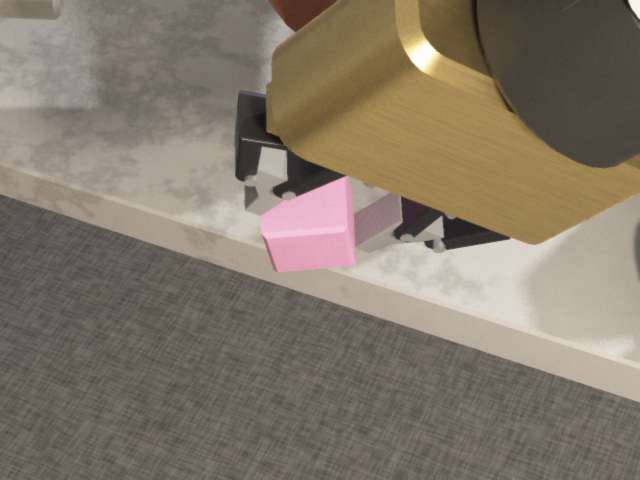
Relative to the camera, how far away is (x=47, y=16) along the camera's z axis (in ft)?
2.79

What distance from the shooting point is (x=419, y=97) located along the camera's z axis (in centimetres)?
41.4

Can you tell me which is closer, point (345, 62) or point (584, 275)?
point (345, 62)

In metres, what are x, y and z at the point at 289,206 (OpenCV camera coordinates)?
(-0.010, -0.011, 0.502)

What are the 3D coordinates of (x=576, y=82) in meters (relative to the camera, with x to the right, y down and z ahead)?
(0.067, -0.041, 0.398)

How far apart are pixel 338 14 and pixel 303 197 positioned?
0.09 metres

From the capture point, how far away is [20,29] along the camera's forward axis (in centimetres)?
101.8

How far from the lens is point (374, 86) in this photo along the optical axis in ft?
1.35

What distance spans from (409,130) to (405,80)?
0.081 ft

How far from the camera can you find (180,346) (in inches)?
79.87

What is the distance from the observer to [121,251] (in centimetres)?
215.8

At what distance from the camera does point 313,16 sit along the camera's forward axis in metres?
0.85

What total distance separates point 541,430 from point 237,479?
15.28 inches

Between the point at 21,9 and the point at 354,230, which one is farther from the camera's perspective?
the point at 21,9

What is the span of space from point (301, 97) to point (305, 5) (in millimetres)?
418

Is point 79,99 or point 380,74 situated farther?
point 79,99

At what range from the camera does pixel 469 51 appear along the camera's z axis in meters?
0.41
